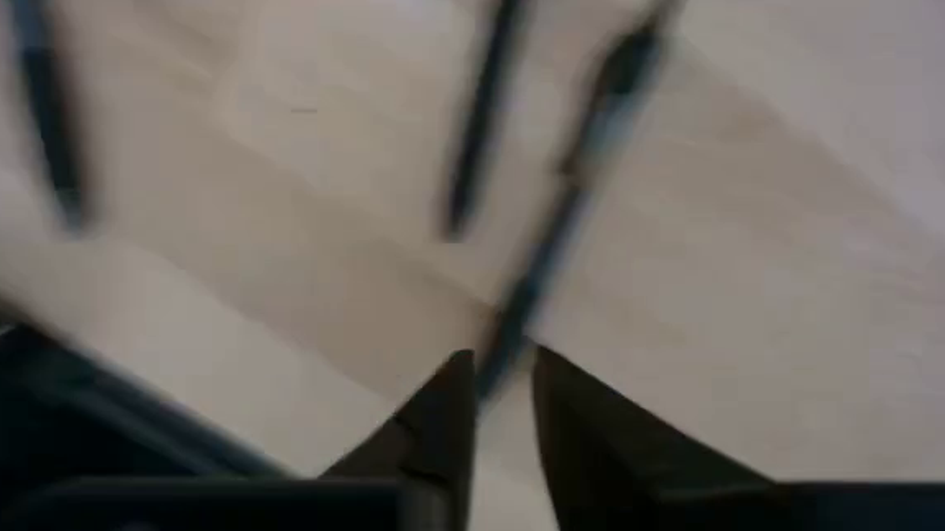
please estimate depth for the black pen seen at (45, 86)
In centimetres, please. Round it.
15 cm
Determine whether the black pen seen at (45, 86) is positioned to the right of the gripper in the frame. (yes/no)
no
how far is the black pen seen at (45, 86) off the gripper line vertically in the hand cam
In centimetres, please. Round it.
up 5 cm
